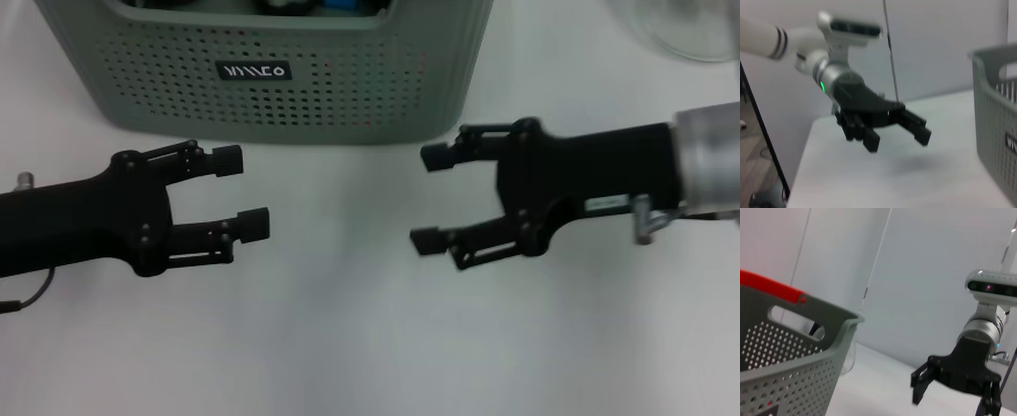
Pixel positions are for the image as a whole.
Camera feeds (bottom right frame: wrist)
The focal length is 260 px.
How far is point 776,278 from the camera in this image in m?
0.543

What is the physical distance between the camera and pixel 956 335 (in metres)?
0.834

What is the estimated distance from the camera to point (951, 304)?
835 millimetres

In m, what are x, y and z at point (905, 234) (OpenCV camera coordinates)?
(0.097, -0.259, 0.873)

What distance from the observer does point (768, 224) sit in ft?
1.613

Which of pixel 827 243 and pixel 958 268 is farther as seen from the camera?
pixel 958 268

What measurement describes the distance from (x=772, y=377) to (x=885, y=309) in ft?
2.286

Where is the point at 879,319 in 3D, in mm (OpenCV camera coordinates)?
(14, 22, 908)

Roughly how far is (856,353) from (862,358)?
43 mm

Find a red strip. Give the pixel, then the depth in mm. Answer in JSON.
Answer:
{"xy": [770, 286], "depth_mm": 436}

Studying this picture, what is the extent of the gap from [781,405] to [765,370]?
5.6 cm

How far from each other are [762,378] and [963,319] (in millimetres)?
722

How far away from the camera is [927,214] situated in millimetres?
853

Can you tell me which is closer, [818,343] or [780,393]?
[780,393]

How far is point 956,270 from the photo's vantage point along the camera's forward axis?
2.718ft

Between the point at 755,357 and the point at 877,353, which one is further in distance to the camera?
the point at 877,353

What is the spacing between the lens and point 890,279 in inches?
35.06

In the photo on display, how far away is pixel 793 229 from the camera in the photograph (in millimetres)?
549

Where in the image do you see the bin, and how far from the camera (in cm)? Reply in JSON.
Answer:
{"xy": [791, 350], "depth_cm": 42.4}
